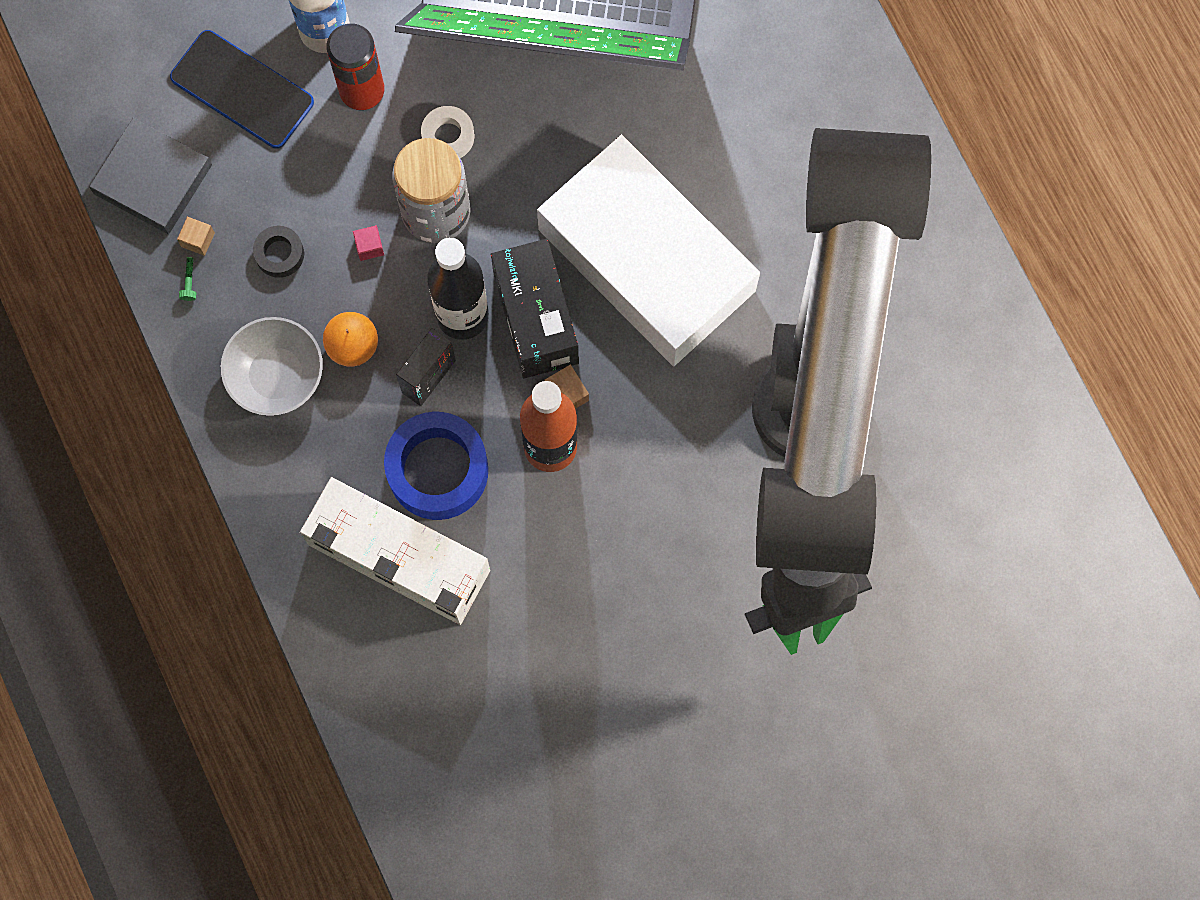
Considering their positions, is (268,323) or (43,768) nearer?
(43,768)

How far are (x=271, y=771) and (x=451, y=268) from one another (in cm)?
98.9

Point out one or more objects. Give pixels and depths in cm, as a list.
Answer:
- phone (242, 89): 260.0 cm
- block (368, 243): 253.8 cm

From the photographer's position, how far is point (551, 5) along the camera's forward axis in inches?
103.15

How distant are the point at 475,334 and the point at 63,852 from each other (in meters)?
1.009

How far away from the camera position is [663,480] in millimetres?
2508

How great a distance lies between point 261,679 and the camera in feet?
10.070

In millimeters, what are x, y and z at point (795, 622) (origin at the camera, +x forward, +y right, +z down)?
(2183, 190, 168)

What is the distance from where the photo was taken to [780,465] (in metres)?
2.512

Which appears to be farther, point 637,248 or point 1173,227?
point 1173,227

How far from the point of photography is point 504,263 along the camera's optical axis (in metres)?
2.483

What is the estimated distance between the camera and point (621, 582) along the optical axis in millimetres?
2482

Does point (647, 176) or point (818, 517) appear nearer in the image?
point (818, 517)

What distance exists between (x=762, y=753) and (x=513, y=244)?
64.2cm

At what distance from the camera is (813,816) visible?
7.958ft

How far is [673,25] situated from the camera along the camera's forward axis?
2.616 meters

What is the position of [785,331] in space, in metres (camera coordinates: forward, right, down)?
(2.329, 0.193, -0.123)

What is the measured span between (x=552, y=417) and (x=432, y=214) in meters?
0.298
